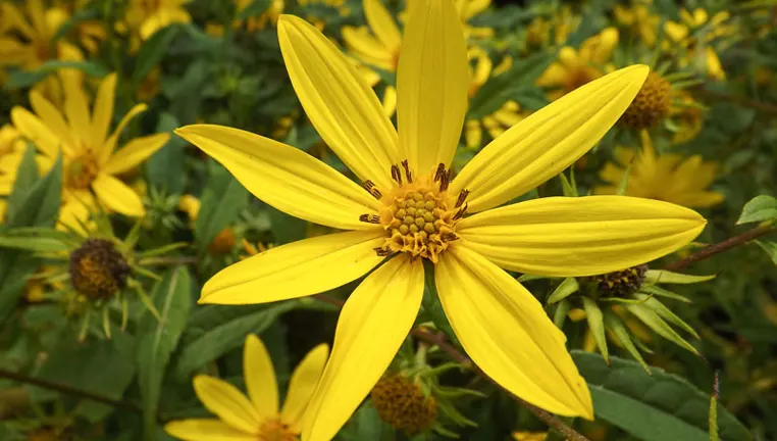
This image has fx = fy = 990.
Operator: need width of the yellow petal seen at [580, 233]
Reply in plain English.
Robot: Somewhere near 1.0 centimeters.
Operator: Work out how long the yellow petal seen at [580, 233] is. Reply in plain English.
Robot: Around 3.1 centimeters, longest side.
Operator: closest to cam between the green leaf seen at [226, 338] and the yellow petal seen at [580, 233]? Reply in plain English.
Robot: That's the yellow petal.
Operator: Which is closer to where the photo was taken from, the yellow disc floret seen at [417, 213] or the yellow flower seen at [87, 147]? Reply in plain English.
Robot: It's the yellow disc floret.
